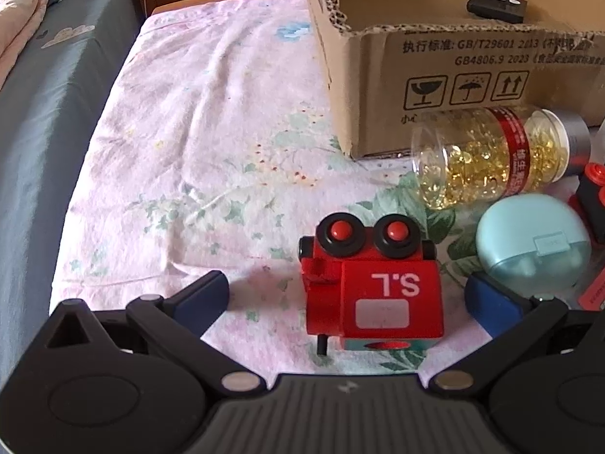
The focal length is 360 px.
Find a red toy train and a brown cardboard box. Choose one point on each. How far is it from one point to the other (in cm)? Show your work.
Red toy train: at (371, 282), depth ≈ 12.2 cm
Brown cardboard box: at (404, 49), depth ≈ 13.9 cm
Gap across the image ≈ 9.0 cm
Depth gap = 13.9 - 12.2 = 1.7 cm
Total distance = √(gap across the image² + depth gap²) = √(9.0² + 1.7²) = 9.2 cm
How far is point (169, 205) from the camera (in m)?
0.172
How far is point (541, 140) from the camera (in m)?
0.150
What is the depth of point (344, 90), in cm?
15.3
